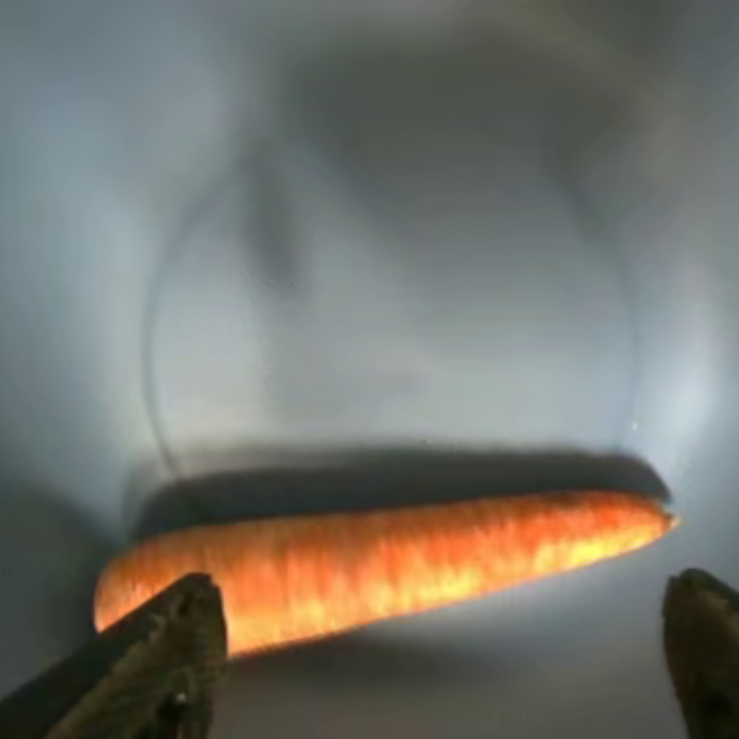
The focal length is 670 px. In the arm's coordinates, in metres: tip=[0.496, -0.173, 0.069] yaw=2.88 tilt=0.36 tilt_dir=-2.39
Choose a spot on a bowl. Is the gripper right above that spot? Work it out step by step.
Bowl: pixel (239, 257)
Spot straight below the gripper: (378, 462)
Gap right in the image ~ -0.031 m
Gap up in the image ~ 0.050 m
Image right, in the arm's axes = (cos(yaw), sin(yaw)) = (cos(2.88), sin(2.88)) = (-0.966, 0.259)
Image up, in the arm's axes = (-sin(yaw), cos(yaw)) = (-0.259, -0.966)
Move = gap right * image right + gap up * image up = -0.031 * (-0.966, 0.259) + 0.050 * (-0.259, -0.966) = (0.017, -0.056) m
Goal = tip + move = (0.496, -0.173) + (0.017, -0.056) = (0.513, -0.229) m
Distance to move = sqrt(0.017**2 + (-0.056)**2) = 0.059 m
Lined up (within 0.02 m)? 0.059 >= 0.02, so no
